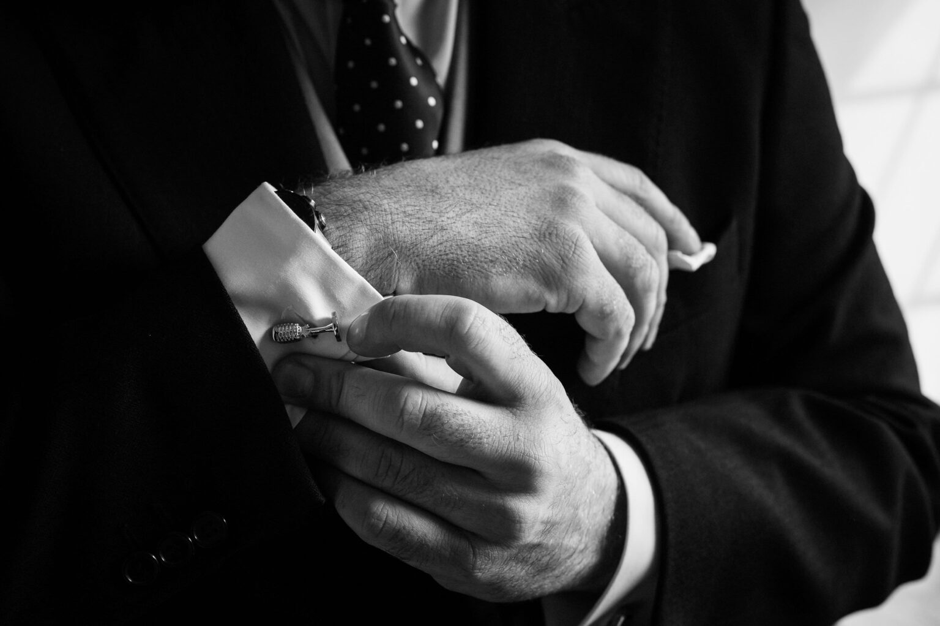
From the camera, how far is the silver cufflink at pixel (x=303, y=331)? The z-distance from the camera to the silver cufflink at pixel (x=303, y=331) is 0.378 m.
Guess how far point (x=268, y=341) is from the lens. The camera sees point (x=268, y=341) at a depth of 0.385 m.
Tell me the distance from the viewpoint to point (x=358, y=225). The z-distance from the camera to point (x=358, y=225) is 0.408 m.
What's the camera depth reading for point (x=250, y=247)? The range from the camera to point (x=250, y=247) is 0.384 m.
